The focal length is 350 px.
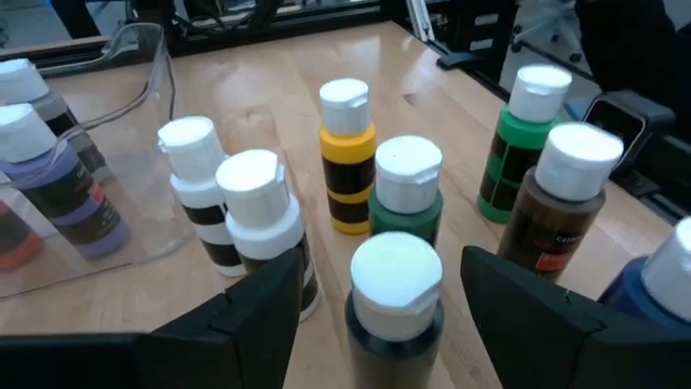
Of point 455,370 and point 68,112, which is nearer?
point 455,370

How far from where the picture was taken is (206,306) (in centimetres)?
6.8

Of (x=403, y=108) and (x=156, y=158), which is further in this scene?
(x=403, y=108)

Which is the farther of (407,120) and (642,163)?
(407,120)

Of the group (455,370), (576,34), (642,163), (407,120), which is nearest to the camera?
(455,370)

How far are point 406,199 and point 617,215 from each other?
192mm

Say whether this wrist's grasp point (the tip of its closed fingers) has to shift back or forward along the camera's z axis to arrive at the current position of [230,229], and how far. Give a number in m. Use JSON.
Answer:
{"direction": "forward", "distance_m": 0.044}

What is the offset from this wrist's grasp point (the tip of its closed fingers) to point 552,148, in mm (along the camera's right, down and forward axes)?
(73, -39, 32)

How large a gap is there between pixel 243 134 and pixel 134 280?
0.565 ft

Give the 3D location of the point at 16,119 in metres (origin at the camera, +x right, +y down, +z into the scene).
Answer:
(-0.172, -0.041, 0.180)

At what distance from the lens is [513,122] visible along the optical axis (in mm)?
196

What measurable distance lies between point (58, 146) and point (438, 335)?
8.11 inches

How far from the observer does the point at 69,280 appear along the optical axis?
231 millimetres

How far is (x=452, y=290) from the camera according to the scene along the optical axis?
20.7cm

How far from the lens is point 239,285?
7.8 cm

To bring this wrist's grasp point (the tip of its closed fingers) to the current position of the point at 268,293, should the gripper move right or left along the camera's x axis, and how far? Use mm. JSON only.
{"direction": "left", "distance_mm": 27}

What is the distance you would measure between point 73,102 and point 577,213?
0.535 m

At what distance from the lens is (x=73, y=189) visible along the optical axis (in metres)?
0.190

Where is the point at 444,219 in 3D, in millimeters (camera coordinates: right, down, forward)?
(68, 15, 248)

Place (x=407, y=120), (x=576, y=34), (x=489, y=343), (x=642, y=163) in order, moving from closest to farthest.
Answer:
(x=489, y=343)
(x=642, y=163)
(x=407, y=120)
(x=576, y=34)

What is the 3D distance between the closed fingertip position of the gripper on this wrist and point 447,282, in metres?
0.118

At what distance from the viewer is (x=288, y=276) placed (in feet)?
0.282

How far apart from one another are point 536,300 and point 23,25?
4.592 meters

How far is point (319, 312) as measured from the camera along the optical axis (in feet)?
0.664

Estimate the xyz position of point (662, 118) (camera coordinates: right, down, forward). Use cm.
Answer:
(21.1, -5.4, 23.2)

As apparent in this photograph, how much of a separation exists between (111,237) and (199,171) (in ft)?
0.311

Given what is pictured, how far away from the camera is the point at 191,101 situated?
16.15 inches
